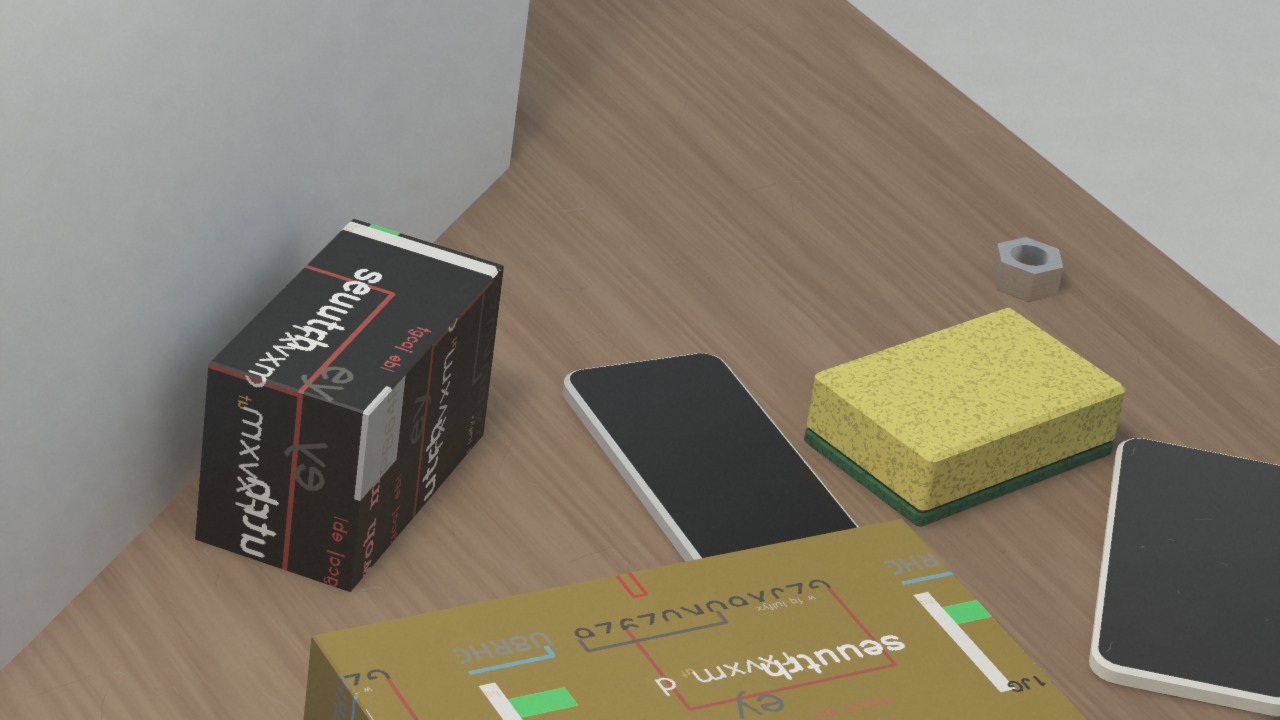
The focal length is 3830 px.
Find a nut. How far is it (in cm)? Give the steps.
Position in the image: (1027, 269)
Opposite edges: (994, 263), (1060, 276)
Apparent size = sqrt((1060 - 994)**2 + (276 - 263)**2) = 67 px
Physical size ~ 2.7 cm
Depth = focal length * physical size / apparent size = 3830 * 2.7 / 67 = 154.3 cm
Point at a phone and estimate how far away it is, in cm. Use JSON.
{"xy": [702, 455], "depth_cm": 142.2}
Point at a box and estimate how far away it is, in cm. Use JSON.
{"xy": [347, 403], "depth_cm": 129.9}
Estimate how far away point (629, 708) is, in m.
1.192
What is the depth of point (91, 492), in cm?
129.9
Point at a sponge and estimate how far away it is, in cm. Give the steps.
Position in the image: (963, 415)
Opposite edges: (832, 462), (1099, 369)
Apparent size = sqrt((1099 - 832)**2 + (462 - 369)**2) = 283 px
Physical size ~ 11.1 cm
Depth = focal length * physical size / apparent size = 3830 * 11.1 / 283 = 150.2 cm
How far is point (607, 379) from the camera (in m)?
1.458
